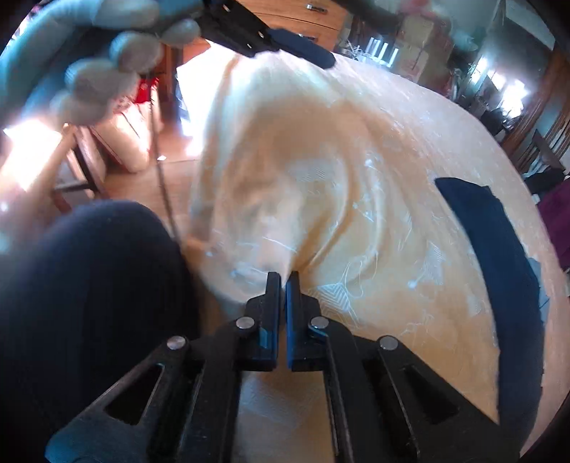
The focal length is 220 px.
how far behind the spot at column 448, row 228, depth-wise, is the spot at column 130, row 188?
about 19.1 inches
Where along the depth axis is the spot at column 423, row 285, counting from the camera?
about 5.4 inches
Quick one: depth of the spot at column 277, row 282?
about 4.2 inches
